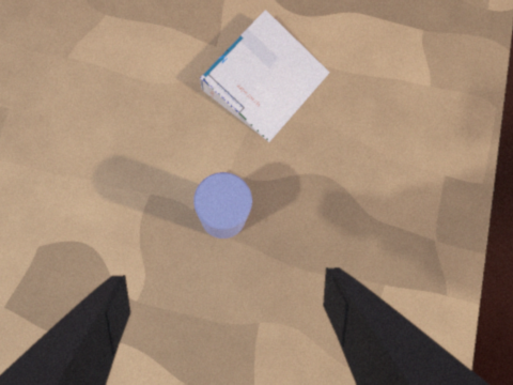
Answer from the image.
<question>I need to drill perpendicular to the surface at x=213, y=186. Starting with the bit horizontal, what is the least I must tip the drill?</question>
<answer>90 deg</answer>
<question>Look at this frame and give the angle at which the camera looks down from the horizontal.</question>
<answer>76 deg</answer>
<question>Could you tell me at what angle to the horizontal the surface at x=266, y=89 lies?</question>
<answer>13 deg</answer>
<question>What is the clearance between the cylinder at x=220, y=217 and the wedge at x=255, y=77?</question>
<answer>5.6cm</answer>
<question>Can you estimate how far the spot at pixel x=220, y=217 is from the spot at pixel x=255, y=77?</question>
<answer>14.2cm</answer>
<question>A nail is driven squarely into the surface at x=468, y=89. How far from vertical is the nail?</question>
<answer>0 deg</answer>
